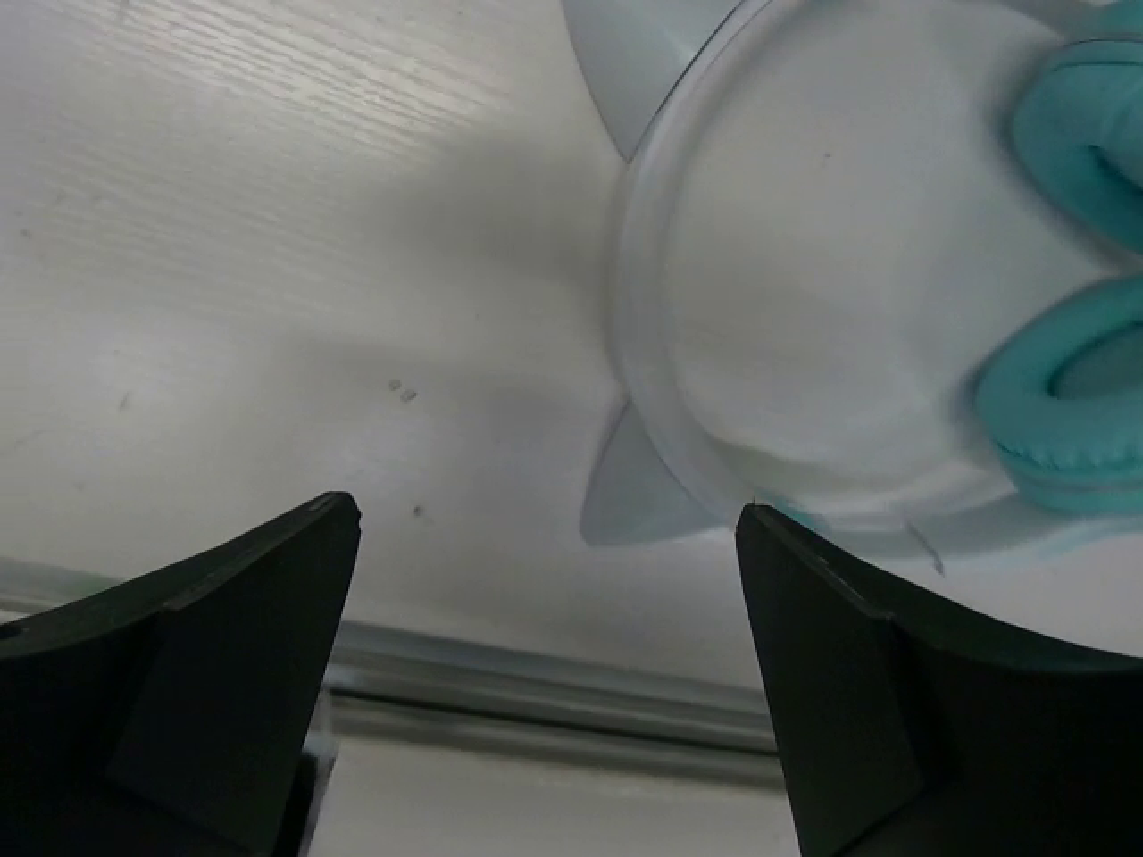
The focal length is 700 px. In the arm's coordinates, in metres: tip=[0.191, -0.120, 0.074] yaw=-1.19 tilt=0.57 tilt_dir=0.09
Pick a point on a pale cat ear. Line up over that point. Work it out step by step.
Pale cat ear: pixel (636, 504)
Spot straight below the gripper: (510, 412)
Error right in the image ≈ 0.041 m
Error up in the image ≈ -0.034 m
Image right, in the arm's axes = (cos(yaw), sin(yaw)) = (cos(-1.19), sin(-1.19)) = (0.372, -0.928)
Image up, in the arm's axes = (-sin(yaw), cos(yaw)) = (0.928, 0.372)
Move = error right · image right + error up · image up = 0.041 · (0.372, -0.928) + (-0.034) · (0.928, 0.372) = (-0.016, -0.051) m
Goal = tip + move = (0.191, -0.120) + (-0.016, -0.051) = (0.175, -0.171) m
Length of the move = √((-0.016)² + (-0.051)²) = 0.053 m
Lined up to begin with (within 0.02 m)? 0.053 ≥ 0.02, so no
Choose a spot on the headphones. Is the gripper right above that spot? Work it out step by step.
Headphones: pixel (1061, 388)
Spot straight below the gripper: (510, 412)
Error right in the image ≈ 0.160 m
Error up in the image ≈ 0.010 m
Image right, in the arm's axes = (cos(yaw), sin(yaw)) = (cos(-1.19), sin(-1.19)) = (0.372, -0.928)
Image up, in the arm's axes = (-sin(yaw), cos(yaw)) = (0.928, 0.372)
Move = error right · image right + error up · image up = 0.160 · (0.372, -0.928) + 0.010 · (0.928, 0.372) = (0.069, -0.145) m
Goal = tip + move = (0.191, -0.120) + (0.069, -0.145) = (0.260, -0.265) m
Length of the move = √(0.069² + (-0.145)²) = 0.161 m
Lined up (within 0.02 m)? 0.161 ≥ 0.02, so no
